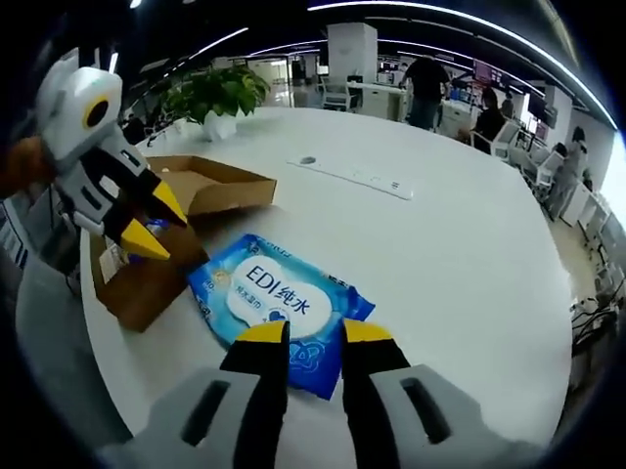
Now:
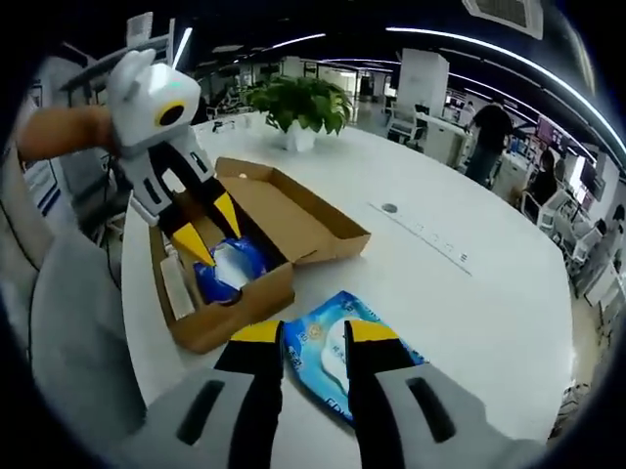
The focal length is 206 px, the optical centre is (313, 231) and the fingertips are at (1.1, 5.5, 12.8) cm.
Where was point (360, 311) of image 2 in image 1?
[264, 248]
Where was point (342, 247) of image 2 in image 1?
[238, 195]
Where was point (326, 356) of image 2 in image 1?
[231, 298]
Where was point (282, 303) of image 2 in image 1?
[195, 262]
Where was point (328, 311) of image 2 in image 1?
[232, 255]
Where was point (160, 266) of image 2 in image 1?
[99, 260]
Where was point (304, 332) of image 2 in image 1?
[210, 279]
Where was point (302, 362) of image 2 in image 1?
[211, 311]
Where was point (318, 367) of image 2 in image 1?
[226, 313]
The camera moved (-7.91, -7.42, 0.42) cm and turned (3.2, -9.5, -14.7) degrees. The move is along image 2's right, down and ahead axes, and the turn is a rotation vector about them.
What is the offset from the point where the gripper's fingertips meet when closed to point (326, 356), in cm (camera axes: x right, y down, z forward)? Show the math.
Same point in image 1: (231, 298)
Lens distortion: too large to triangulate
Depth ≈ 18.9 cm
Right of the camera ≈ 1.3 cm
Down from the camera ≈ 13.3 cm
Offset = (right, down, depth) - fingertips = (1.3, 13.3, 18.9) - (1.1, 5.5, 12.8) = (0.2, 7.8, 6.1) cm
Would the fingertips close on that exact spot? no
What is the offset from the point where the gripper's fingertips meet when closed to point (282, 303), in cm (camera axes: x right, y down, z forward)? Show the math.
Same point in image 1: (195, 262)
Lens distortion: too large to triangulate
Depth ≈ 25.7 cm
Right of the camera ≈ -4.1 cm
Down from the camera ≈ 9.5 cm
Offset = (right, down, depth) - fingertips = (-4.1, 9.5, 25.7) - (1.1, 5.5, 12.8) = (-5.2, 4.0, 12.9) cm
Would the fingertips close on that exact spot? no
